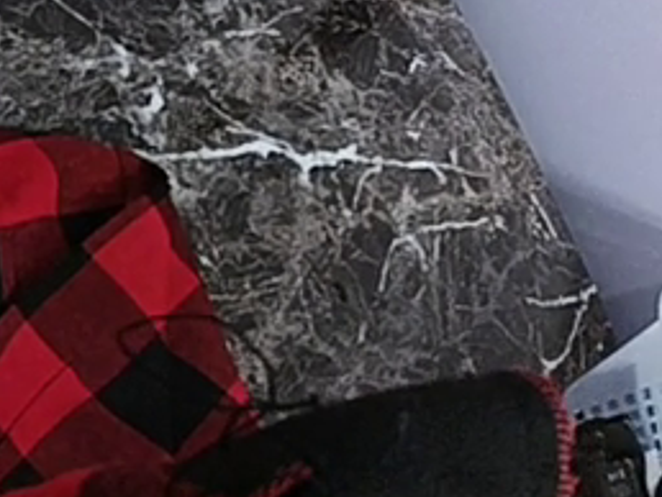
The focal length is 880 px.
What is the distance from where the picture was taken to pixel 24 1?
37.2 centimetres

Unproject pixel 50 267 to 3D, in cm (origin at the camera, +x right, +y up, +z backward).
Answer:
(-10.7, -0.8, -32.4)

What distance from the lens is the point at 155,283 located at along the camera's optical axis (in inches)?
13.82

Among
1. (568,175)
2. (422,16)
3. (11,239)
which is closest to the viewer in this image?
(11,239)

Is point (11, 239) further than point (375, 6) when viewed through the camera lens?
No

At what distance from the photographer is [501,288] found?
22.60 inches

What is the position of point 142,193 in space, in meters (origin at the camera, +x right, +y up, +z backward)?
(-0.081, 0.024, -0.373)

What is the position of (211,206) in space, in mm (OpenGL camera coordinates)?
(-56, 20, -412)

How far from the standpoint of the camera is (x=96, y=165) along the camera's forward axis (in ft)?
1.182

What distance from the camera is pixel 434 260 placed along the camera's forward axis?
1.736ft

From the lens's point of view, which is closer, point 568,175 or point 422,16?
point 422,16

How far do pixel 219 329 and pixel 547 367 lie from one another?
0.962ft

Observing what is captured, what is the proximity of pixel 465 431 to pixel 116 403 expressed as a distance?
238mm

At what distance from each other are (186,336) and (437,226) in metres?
0.235

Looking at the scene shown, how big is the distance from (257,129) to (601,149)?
392 millimetres

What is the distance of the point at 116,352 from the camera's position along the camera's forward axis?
0.328 meters

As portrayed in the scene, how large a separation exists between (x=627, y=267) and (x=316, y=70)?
1.218 ft

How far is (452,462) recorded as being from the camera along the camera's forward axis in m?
0.103

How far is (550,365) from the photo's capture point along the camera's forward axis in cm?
58.6

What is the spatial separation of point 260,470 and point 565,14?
700 millimetres

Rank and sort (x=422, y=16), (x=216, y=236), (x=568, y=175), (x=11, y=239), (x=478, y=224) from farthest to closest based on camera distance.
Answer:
(x=568, y=175)
(x=422, y=16)
(x=478, y=224)
(x=216, y=236)
(x=11, y=239)

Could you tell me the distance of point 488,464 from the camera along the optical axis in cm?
10.4
